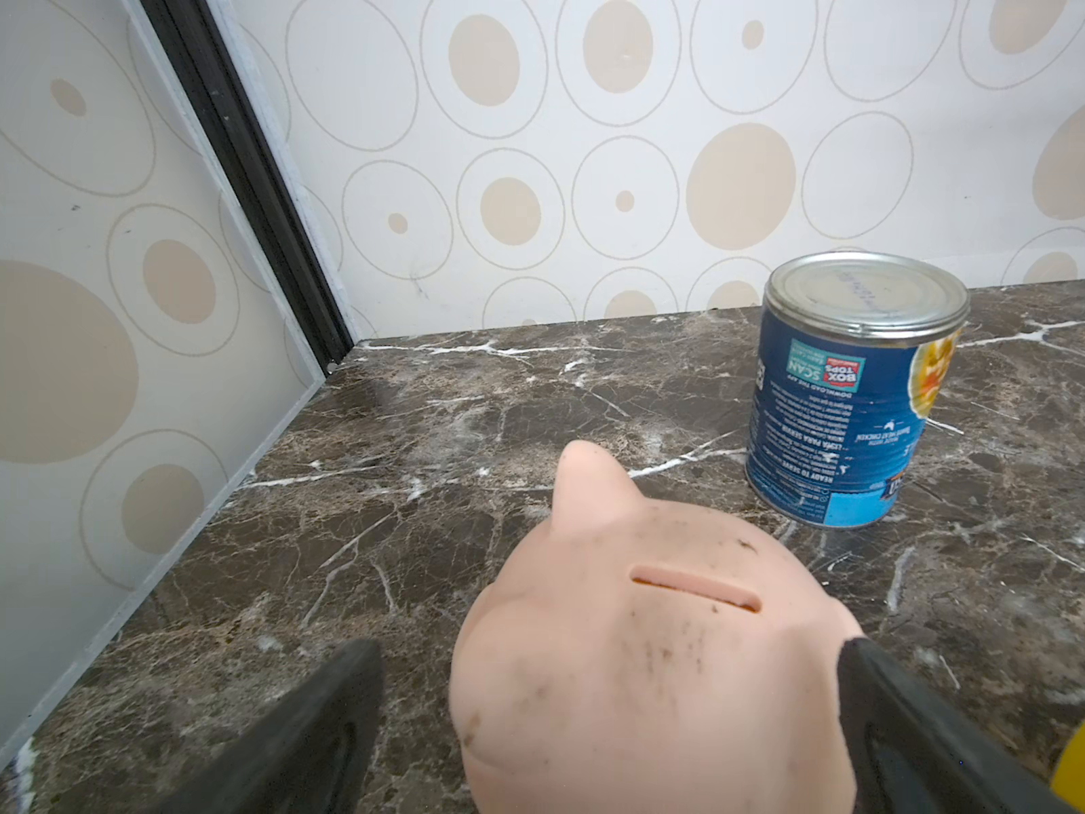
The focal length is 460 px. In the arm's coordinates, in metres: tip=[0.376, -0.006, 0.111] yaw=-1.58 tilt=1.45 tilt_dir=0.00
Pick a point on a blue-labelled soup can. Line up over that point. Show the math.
Blue-labelled soup can: pixel (864, 315)
Where the gripper would land: (611, 682)
Error right in the picture ≈ 0.110 m
Error up in the picture ≈ 0.129 m
Picture right, in the arm's axes = (cos(yaw), sin(yaw)) = (cos(-1.58), sin(-1.58)) = (-0.009, -1.000)
Picture up, in the arm's axes = (-sin(yaw), cos(yaw)) = (1.000, -0.009)
Move = error right × picture right + error up × picture up = 0.110 × (-0.009, -1.000) + 0.129 × (1.000, -0.009) = (0.128, -0.111) m
Target = tip + move = (0.376, -0.006) + (0.128, -0.111) = (0.504, -0.117) m
Length of the move = √(0.128² + (-0.111)²) = 0.169 m
Lined up before the move (within 0.02 m)? 0.169 ≥ 0.02, so no
